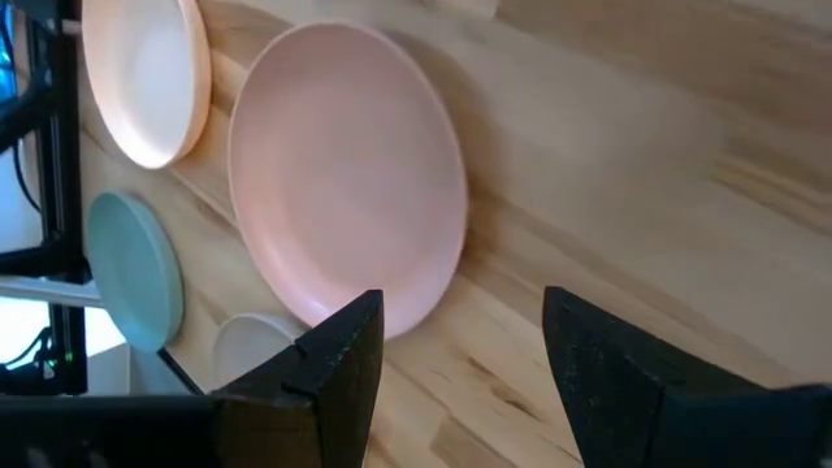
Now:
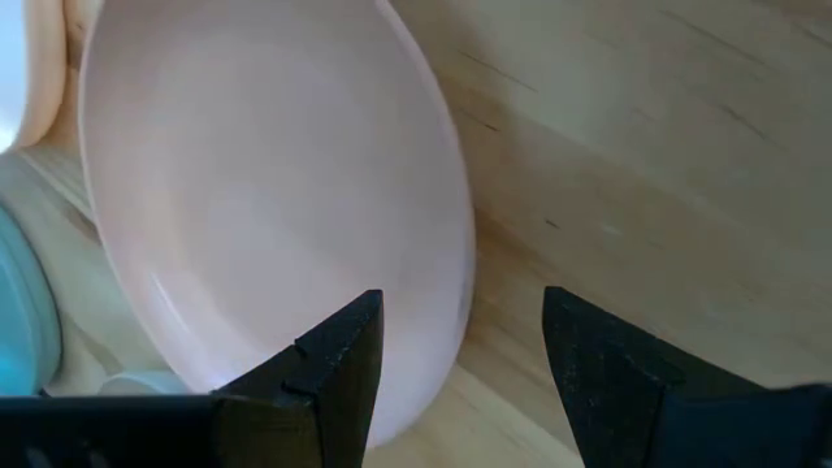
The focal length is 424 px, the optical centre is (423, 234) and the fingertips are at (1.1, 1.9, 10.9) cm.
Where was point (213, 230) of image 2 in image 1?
[311, 206]
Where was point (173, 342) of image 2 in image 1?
[283, 283]
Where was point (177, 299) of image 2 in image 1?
[286, 254]
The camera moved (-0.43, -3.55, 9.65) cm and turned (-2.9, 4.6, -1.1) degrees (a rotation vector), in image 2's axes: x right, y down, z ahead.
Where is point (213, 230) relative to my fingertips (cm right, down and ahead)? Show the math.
Match in image 1: (311, 206)
Lens distortion: small
With the camera's turn undone = (311, 206) rotated by (2.9, -4.6, 1.1) degrees = (274, 181)
Shift in x = 274 - 213 = 61 px
Pixels from centre = 274 - 423 = -149 px
Depth = (focal length * move right - pixels from centre * move ahead) / shift = (424 * (-0.43) - (-149) * 9.65) / 61 = (-182.32 - (-1437.85)) / 61 = 1255.53 / 61 = 20.6 cm
Right of the camera = (x - centre x) * depth / focal length = (213 - 423) * 20.6 / 424 = -10.2 cm
Down from the camera = (y - centre y) * depth / focal length = (230 - 234) * 20.6 / 424 = -0.2 cm
From the fingertips = (right, down, depth) - fingertips = (-10.2, -0.2, 20.6) - (1.1, 1.9, 10.9) = (-11.3, -2.1, 9.7) cm
Between the fingers? no
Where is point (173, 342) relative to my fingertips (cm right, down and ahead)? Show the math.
Match in image 1: (283, 283)
Lens distortion: small
With the camera's turn undone = (283, 283) rotated by (2.9, -4.6, 1.1) degrees = (244, 259)
Shift in y = 259 - 342 = -83 px
Pixels from centre = 259 - 234 = 25 px
Depth = (focal length * move down - pixels from centre * move ahead) / shift = (424 * (-3.55) - 25 * 9.65) / (-83) = (-1505.2 - 241.25) / (-83) = -1746.45 / (-83) = 21.0 cm
Right of the camera ~ -12.5 cm
Down from the camera ~ 5.4 cm
From the fingertips = (right, down, depth) - fingertips = (-12.5, 5.4, 21.0) - (1.1, 1.9, 10.9) = (-13.6, 3.5, 10.1) cm
Between the fingers? no
